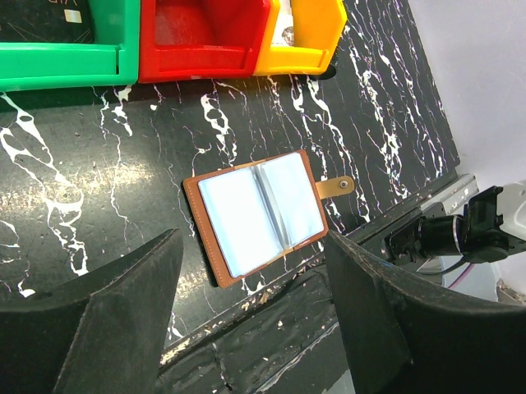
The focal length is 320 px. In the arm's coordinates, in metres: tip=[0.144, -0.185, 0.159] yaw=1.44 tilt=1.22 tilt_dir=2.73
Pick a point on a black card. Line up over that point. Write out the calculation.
Black card: pixel (28, 20)
Where the gripper would land: (145, 256)
Offset right in the image ≈ -0.105 m
Offset up in the image ≈ 0.161 m
Image right, in the arm's axes = (cos(yaw), sin(yaw)) = (cos(1.44), sin(1.44)) = (0.130, 0.991)
Image up, in the arm's axes = (-sin(yaw), cos(yaw)) = (-0.991, 0.130)
Move = offset right · image right + offset up · image up = -0.105 · (0.130, 0.991) + 0.161 · (-0.991, 0.130) = (-0.173, -0.083) m
Goal = tip + move = (0.144, -0.185) + (-0.173, -0.083) = (-0.029, -0.268) m
Length of the move = √((-0.173)² + (-0.083)²) = 0.192 m
Already lined up (within 0.02 m)? 0.192 ≥ 0.02, so no
